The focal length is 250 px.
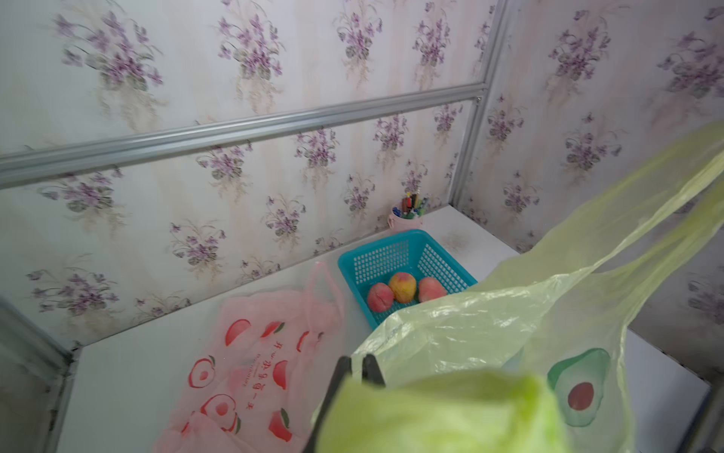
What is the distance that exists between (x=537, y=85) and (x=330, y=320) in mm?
801

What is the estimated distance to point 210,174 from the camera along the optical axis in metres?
0.531

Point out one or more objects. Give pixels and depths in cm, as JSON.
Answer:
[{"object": "basket", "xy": [382, 246], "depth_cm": 66.2}, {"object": "pink bag", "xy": [255, 364], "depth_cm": 52.1}, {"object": "peaches", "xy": [403, 288], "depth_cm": 61.0}]

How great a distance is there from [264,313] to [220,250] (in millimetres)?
184

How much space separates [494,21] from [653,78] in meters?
0.381

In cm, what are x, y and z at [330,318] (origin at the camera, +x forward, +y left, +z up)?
(60.3, 6.5, -21.2)

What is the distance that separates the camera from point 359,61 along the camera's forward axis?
0.587 m

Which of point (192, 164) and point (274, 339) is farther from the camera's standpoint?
point (274, 339)

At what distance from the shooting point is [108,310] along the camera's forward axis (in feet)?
1.805

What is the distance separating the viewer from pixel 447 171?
94.6 cm

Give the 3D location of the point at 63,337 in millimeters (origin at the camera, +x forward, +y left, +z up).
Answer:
(531, 615, -224)

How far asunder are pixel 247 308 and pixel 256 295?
33 mm

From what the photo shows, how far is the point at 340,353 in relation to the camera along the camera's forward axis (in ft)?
1.799

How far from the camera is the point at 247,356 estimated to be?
0.536 m

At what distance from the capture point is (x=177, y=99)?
44.3 cm

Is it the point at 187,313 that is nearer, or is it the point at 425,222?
the point at 187,313

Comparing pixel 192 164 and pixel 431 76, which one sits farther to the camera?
pixel 431 76

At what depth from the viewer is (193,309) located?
616 mm
